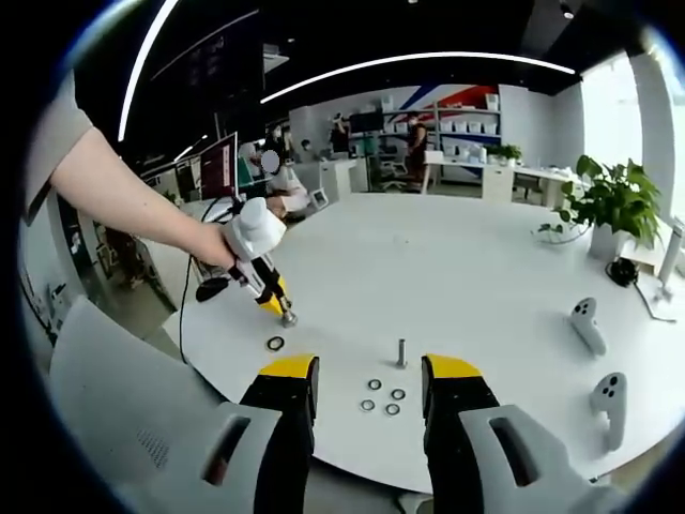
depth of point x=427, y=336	0.349 meters.
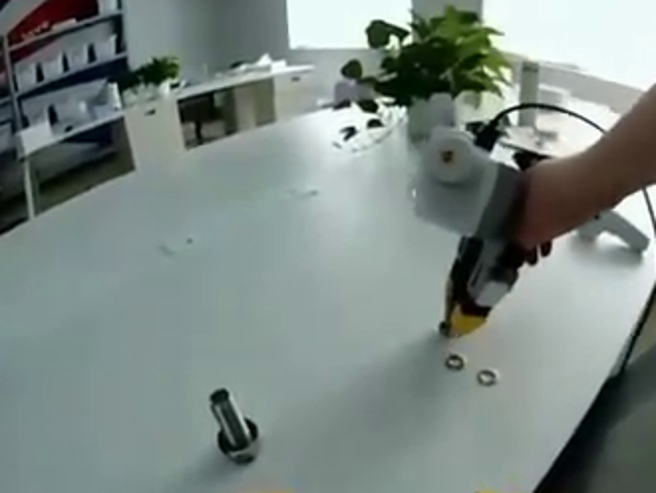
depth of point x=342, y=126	1.236 meters.
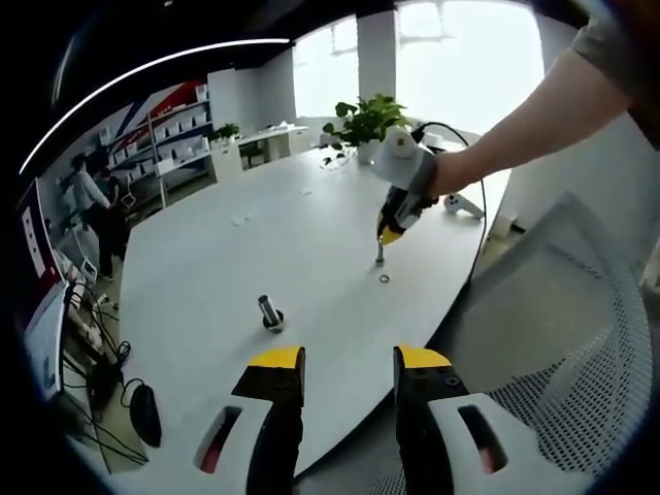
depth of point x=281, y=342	0.305 meters.
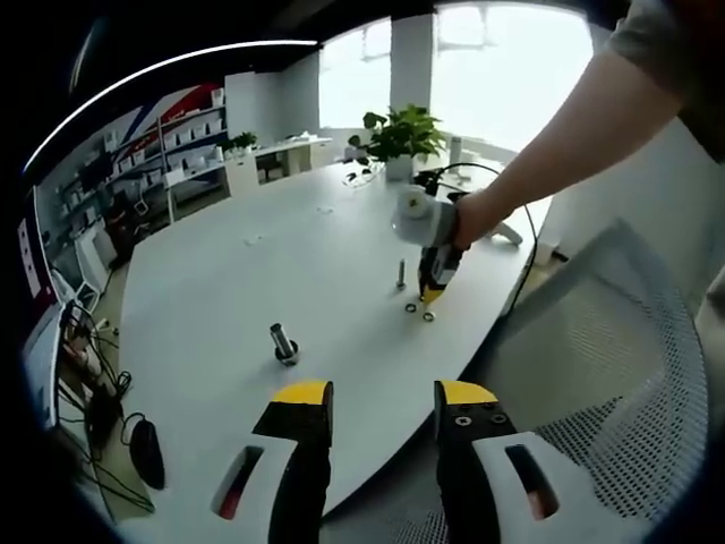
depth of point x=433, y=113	2.391 meters.
